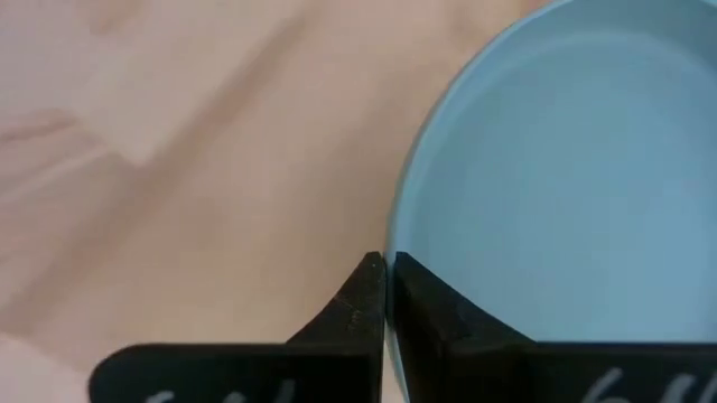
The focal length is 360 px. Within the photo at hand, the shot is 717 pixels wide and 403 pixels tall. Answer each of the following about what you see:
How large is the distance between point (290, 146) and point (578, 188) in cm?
12.8

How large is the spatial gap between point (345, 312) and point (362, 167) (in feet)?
0.438

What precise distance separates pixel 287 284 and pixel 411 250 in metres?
0.079

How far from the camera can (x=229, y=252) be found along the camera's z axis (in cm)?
16.8

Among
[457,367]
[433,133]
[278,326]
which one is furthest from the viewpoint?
[278,326]

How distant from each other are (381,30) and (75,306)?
19.5cm

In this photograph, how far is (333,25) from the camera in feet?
0.621

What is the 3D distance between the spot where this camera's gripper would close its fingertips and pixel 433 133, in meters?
0.047

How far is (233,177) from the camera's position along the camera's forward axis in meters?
0.169

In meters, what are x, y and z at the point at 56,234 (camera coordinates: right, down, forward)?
(-0.119, 0.012, 0.142)

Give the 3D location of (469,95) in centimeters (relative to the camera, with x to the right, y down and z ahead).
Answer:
(3.9, -3.8, 12.7)

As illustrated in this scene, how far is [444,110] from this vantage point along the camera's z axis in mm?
124

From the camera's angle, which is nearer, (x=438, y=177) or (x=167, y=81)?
(x=438, y=177)

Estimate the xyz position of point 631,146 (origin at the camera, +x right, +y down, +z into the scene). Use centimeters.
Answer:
(11.3, -2.3, 14.8)

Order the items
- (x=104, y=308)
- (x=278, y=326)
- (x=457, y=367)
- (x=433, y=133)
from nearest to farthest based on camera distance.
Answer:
1. (x=457, y=367)
2. (x=433, y=133)
3. (x=104, y=308)
4. (x=278, y=326)

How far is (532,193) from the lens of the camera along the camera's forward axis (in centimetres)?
13.9

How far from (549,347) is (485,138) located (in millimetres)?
106

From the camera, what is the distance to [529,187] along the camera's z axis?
13.8 centimetres

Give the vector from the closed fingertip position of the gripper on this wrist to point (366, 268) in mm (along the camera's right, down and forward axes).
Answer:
(-8, -2, -17)

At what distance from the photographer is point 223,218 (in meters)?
0.167

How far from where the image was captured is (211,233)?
0.165 m

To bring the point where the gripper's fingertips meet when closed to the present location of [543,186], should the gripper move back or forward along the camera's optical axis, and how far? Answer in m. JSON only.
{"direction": "forward", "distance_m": 0.031}

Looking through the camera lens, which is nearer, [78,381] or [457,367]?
[457,367]

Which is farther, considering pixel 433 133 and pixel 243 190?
pixel 243 190

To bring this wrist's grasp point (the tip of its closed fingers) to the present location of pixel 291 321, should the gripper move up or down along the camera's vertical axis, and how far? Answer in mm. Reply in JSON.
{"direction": "down", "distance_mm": 40}

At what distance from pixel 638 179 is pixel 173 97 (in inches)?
7.94

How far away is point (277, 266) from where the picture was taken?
0.177 meters
